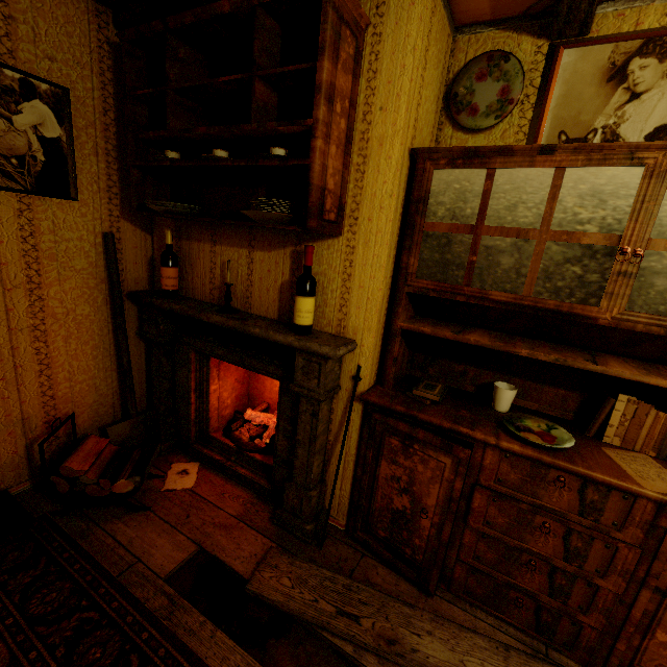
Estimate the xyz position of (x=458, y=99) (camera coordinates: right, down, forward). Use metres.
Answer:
(0.69, -1.30, 1.86)

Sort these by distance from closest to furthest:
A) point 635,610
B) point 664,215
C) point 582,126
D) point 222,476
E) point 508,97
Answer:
point 664,215
point 635,610
point 582,126
point 508,97
point 222,476

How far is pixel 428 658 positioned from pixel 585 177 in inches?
82.4

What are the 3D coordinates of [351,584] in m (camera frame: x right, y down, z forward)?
(0.09, 1.30, 1.73)

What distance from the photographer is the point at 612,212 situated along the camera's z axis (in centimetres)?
126

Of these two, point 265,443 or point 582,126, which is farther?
point 265,443

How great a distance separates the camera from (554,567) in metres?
1.52

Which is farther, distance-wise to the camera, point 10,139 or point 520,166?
point 10,139

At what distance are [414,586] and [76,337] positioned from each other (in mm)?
2542

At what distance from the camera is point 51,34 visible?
5.80 feet

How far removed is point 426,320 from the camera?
1943 mm

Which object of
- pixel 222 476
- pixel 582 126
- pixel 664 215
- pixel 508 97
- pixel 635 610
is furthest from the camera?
pixel 222 476

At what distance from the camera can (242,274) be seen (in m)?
2.13

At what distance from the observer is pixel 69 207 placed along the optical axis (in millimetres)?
2002

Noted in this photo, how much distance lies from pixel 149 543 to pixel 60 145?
2.31m

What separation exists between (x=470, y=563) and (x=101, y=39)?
11.7 feet

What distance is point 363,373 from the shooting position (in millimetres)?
1837

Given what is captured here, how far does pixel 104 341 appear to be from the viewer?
2352 mm

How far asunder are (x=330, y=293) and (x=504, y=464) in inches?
47.0

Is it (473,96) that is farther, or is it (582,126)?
(473,96)

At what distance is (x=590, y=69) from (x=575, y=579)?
2363 mm

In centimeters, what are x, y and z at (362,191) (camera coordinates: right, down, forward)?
(14, -71, 166)

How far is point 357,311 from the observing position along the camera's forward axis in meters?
1.78
